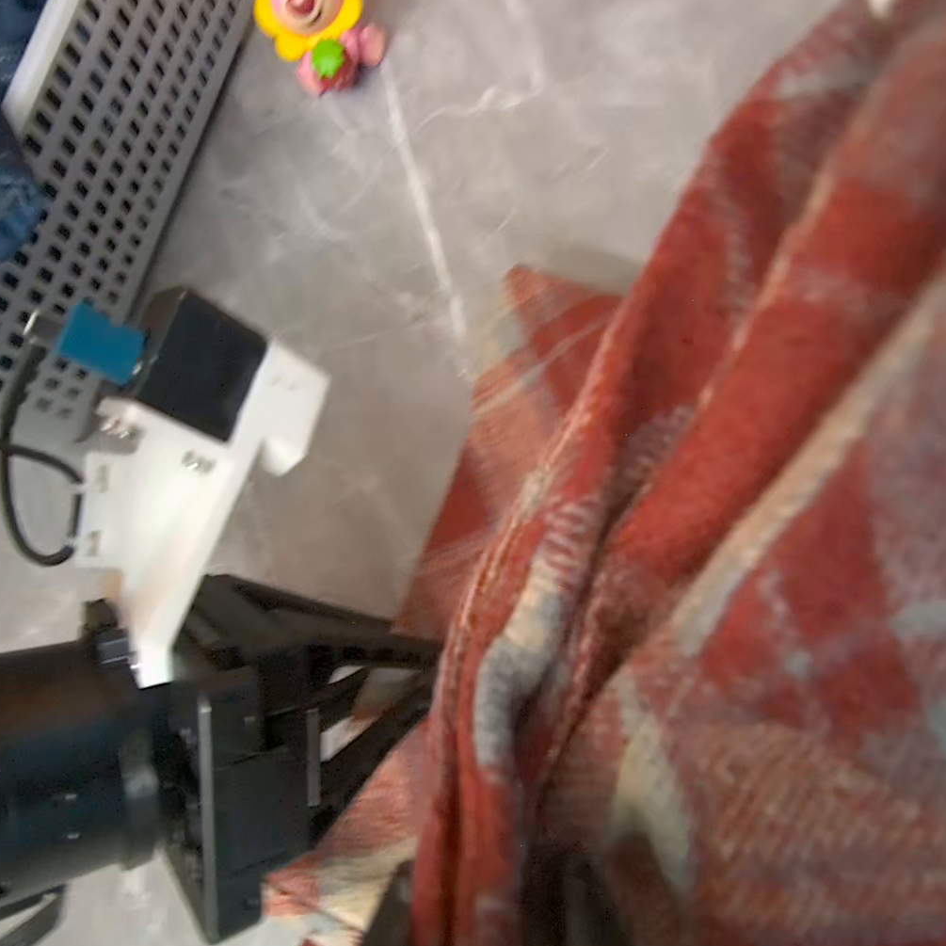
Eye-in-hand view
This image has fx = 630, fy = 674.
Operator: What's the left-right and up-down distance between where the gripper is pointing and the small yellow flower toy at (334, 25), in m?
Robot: 0.073 metres to the left and 0.154 metres up in the gripper's frame.
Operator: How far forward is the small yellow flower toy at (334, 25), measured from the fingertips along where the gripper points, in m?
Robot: About 0.322 metres along the axis.
